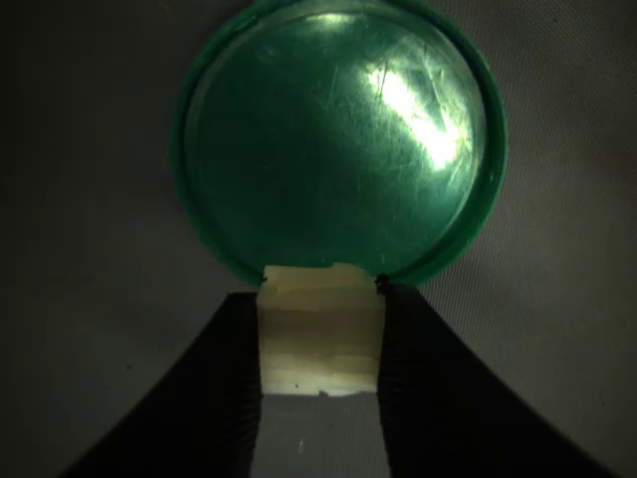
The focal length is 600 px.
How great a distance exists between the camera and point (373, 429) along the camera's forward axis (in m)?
0.195

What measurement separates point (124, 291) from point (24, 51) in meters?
0.069

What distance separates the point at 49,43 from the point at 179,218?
5.3 centimetres

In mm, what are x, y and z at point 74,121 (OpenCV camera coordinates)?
(-63, -30, 157)

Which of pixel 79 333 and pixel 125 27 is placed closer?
pixel 125 27

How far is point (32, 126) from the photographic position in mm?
156

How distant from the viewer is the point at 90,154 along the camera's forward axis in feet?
0.521

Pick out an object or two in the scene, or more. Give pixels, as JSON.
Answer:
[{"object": "green lid", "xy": [335, 139]}, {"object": "white terminal", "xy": [319, 335]}]

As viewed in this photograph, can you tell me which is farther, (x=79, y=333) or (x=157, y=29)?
(x=79, y=333)

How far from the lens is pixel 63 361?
0.190 meters

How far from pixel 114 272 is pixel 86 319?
0.020 metres

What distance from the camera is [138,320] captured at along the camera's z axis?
0.183m

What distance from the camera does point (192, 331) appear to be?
181 mm

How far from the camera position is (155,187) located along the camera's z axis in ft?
0.532

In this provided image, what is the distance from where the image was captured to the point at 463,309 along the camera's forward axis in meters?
0.177

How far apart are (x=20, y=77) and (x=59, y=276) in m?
0.057

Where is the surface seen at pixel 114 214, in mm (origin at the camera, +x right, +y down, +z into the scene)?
(-57, -7, 169)
